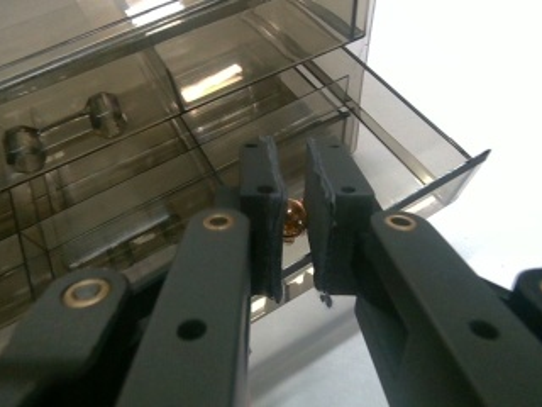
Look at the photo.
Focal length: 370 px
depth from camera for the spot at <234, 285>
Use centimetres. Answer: 6.2
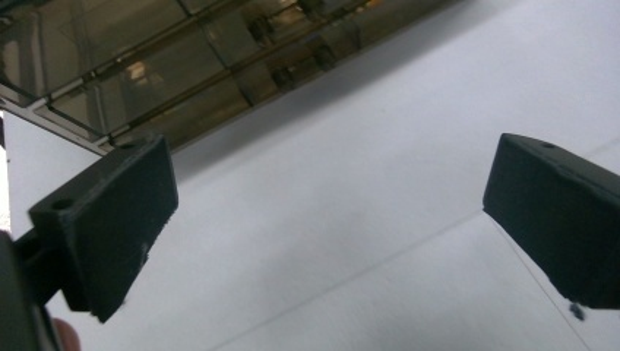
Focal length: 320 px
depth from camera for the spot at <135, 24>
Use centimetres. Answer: 12.0
